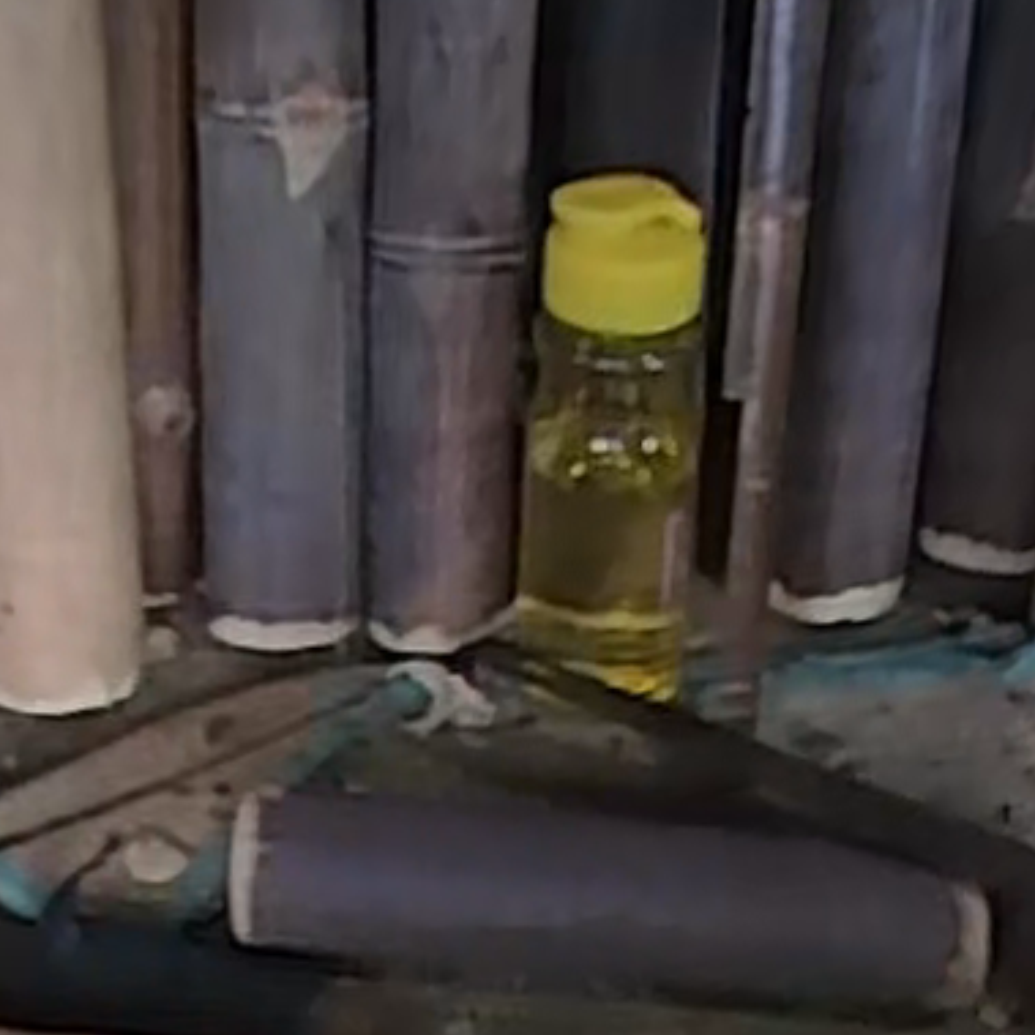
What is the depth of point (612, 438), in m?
0.79
